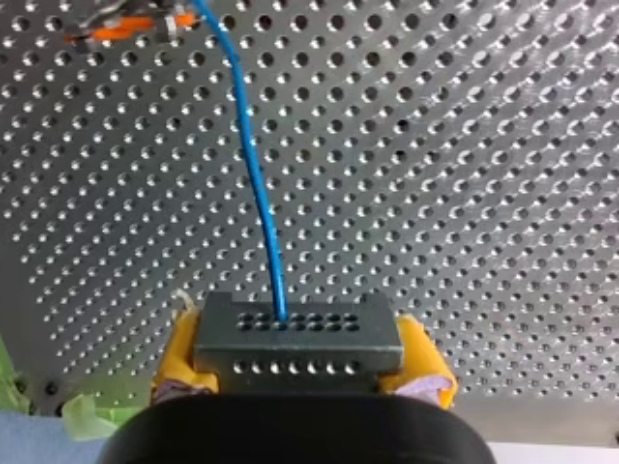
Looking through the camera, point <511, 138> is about 0.356 metres away.
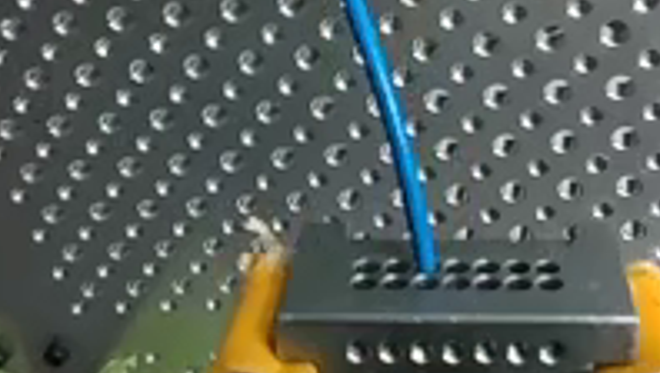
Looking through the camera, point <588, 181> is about 0.337 metres away.
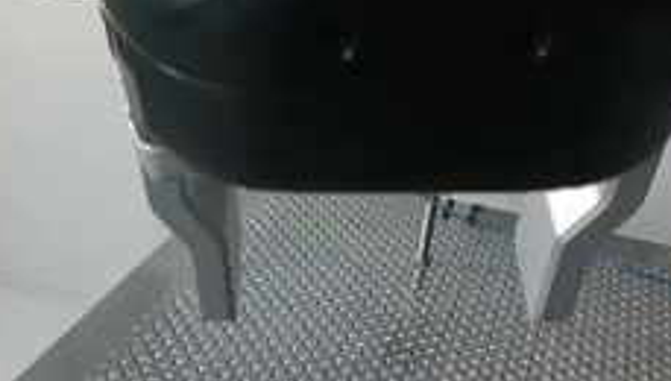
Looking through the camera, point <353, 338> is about 0.781 metres away.
